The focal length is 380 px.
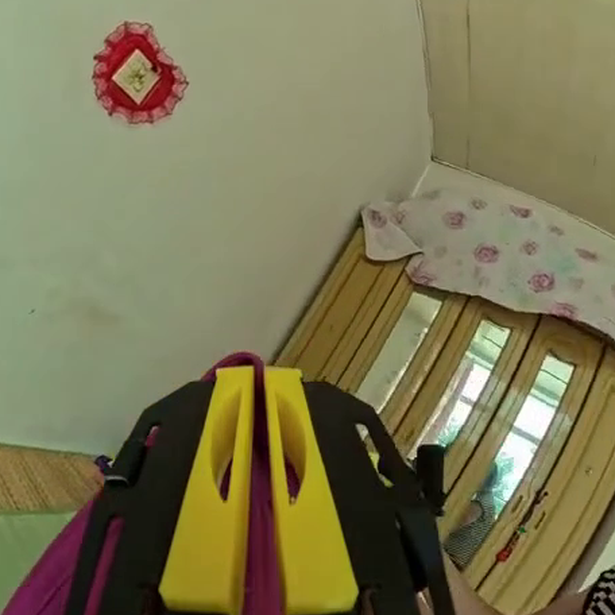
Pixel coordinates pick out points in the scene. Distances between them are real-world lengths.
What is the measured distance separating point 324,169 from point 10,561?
2.068 m

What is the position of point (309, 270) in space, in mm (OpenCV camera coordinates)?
(13, -221, 2275)

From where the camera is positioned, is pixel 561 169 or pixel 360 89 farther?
pixel 561 169

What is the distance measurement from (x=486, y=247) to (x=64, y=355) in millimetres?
2302

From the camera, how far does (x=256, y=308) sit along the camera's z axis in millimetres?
1971

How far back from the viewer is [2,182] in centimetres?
77.3

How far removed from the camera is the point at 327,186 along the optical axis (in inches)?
81.25

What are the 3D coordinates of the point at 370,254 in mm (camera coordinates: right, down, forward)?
(400, -345, 2442)

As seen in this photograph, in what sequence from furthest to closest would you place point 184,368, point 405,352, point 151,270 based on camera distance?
point 405,352 > point 184,368 > point 151,270

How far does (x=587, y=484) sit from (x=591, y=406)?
1.447 feet

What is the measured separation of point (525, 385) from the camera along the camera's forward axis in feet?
6.480

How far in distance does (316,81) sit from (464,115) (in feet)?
5.082

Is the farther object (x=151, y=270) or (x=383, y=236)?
(x=383, y=236)

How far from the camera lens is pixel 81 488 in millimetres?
1057

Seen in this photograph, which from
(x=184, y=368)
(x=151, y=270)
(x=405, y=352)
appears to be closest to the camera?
(x=151, y=270)

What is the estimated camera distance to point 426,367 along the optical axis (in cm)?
211.9

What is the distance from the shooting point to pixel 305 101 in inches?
64.55

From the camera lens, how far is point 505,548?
163.9 cm

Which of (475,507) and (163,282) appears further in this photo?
(475,507)

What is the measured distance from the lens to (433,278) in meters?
2.279

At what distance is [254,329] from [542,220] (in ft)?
6.498

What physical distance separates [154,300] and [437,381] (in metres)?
1.554

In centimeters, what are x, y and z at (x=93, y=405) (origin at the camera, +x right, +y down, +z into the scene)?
(-82.7, 35.6, 128.7)
